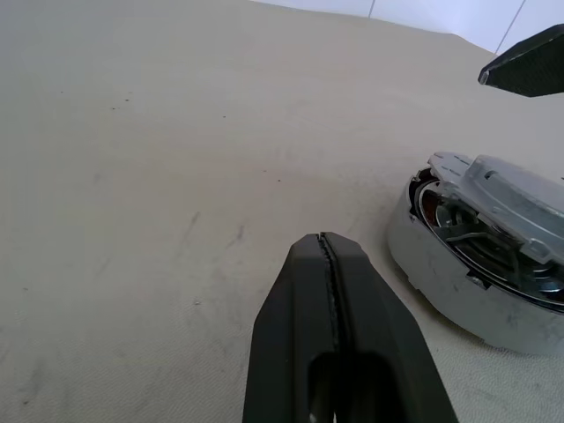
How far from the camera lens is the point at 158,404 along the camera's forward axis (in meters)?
0.099

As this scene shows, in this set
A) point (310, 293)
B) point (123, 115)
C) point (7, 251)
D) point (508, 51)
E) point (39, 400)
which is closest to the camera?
point (310, 293)

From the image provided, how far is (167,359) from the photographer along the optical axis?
0.360 ft

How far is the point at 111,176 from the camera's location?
0.558 feet

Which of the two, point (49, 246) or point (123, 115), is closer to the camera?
point (49, 246)

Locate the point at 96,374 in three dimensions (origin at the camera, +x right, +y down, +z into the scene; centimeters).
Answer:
(-5.5, 4.7, 10.2)

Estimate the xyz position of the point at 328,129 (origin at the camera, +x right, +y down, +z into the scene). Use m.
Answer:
(0.034, -0.066, 0.263)

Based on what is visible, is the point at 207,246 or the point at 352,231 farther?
the point at 352,231

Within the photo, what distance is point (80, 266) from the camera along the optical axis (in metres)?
0.128

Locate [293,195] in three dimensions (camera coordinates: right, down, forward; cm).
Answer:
(0.6, -1.1, 19.1)

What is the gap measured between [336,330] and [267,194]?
0.130 meters

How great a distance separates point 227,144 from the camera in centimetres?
21.4

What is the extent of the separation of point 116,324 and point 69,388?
2.2cm

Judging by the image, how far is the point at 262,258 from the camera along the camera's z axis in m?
0.151

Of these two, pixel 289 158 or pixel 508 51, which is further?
pixel 289 158

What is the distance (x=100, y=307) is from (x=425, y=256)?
0.128 m

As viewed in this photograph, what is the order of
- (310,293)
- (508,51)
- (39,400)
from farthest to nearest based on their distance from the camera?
1. (508,51)
2. (39,400)
3. (310,293)

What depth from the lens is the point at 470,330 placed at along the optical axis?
141 mm

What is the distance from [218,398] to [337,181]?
14.0 centimetres

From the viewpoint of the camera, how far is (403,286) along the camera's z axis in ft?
0.516

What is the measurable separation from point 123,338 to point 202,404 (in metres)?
0.033

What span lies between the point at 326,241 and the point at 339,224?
0.092m

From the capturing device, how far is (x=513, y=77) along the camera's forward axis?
0.470 ft
